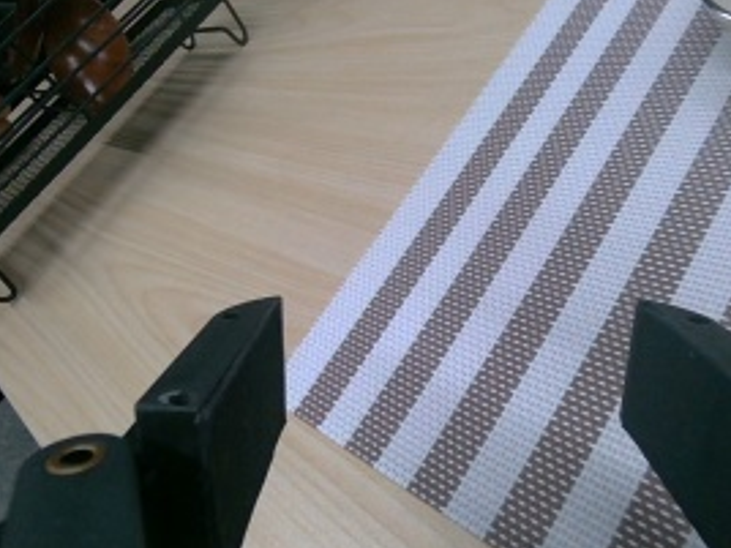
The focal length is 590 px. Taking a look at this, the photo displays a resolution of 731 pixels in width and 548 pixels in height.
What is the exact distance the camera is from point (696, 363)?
0.077 metres

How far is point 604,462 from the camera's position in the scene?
11.8 centimetres

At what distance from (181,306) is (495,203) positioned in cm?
12.6

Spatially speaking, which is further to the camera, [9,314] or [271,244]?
[9,314]

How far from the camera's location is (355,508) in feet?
0.462

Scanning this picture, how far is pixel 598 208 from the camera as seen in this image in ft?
0.514

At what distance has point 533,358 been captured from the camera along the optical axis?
14.0 centimetres

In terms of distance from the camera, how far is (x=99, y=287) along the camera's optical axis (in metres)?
0.272

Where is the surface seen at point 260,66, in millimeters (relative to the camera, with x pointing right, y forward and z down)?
(-56, 327, -112)

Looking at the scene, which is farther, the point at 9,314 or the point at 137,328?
the point at 9,314

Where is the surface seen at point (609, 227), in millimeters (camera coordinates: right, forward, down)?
(64, 151, -12)

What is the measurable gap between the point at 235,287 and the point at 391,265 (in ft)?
0.216

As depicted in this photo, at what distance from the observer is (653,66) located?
17.7 centimetres

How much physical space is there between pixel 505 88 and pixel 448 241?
67mm

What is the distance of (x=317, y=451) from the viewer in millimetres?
157

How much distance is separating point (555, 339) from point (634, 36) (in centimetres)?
11.3

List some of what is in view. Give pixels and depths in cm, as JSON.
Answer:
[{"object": "placemat", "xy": [664, 254], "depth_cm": 13.8}]

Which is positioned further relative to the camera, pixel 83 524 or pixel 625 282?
pixel 625 282
